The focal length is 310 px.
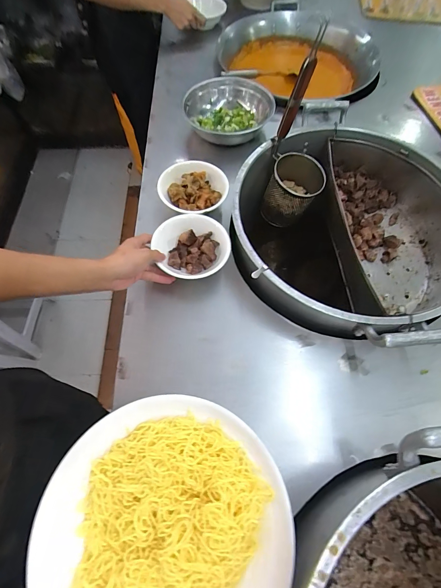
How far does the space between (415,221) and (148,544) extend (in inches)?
31.29

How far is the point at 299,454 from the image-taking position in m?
0.45

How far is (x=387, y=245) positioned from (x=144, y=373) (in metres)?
0.58

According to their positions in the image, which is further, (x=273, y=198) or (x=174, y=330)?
(x=273, y=198)

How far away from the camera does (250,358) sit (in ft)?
1.65

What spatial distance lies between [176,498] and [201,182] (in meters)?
0.56

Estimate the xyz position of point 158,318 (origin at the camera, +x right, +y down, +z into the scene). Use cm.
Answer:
(-11.2, 4.4, 55.2)

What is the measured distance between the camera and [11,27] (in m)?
1.65

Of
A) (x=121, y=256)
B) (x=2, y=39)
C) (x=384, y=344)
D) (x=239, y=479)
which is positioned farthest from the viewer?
(x=2, y=39)

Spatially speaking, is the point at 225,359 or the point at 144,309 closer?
the point at 225,359

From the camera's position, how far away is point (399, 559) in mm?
612

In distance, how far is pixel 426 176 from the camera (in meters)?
0.65

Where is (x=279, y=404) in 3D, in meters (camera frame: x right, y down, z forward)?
(0.092, 0.173, 0.478)

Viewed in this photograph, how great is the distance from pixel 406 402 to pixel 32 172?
239.0cm

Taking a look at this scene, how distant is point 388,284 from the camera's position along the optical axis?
2.153 feet

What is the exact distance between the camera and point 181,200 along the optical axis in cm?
62.0

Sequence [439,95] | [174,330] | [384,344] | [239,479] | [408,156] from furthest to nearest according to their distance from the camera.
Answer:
1. [439,95]
2. [408,156]
3. [174,330]
4. [384,344]
5. [239,479]

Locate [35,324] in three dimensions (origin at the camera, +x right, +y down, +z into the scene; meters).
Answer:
(-0.904, 0.150, 1.494)

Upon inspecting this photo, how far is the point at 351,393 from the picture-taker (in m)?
0.49

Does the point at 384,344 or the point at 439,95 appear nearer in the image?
the point at 384,344

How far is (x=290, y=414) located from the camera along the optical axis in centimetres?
47.4

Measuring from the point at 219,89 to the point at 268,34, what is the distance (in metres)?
0.39

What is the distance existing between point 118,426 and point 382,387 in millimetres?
407
